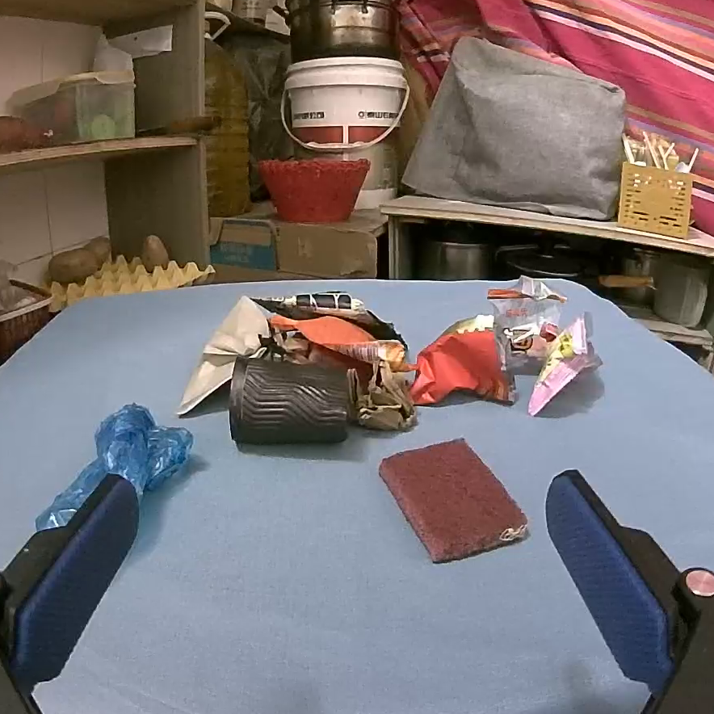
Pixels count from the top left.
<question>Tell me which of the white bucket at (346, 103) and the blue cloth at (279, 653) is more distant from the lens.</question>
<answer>the white bucket</answer>
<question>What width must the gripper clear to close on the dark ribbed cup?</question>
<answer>0.050 meters</answer>
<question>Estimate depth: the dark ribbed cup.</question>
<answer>0.303 meters</answer>
